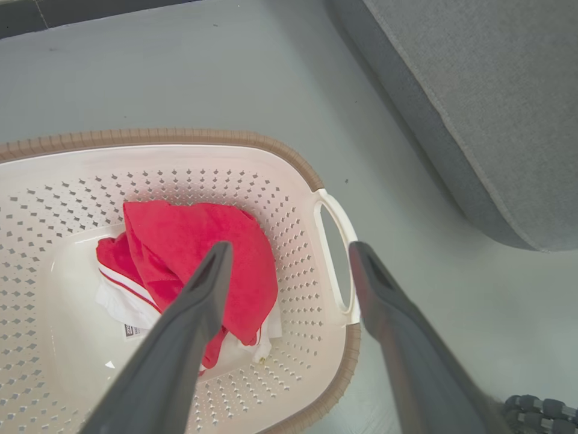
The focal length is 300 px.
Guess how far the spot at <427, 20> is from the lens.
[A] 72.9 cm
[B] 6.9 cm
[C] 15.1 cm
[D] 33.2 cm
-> [D]
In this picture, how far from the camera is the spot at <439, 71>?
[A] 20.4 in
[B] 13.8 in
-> [B]
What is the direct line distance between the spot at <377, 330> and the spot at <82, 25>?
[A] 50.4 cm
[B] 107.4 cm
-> [A]
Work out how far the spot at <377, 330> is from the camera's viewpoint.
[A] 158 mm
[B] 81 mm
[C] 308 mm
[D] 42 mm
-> [B]
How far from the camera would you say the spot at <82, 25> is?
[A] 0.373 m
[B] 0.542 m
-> [A]
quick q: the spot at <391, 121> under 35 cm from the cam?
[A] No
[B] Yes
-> [A]
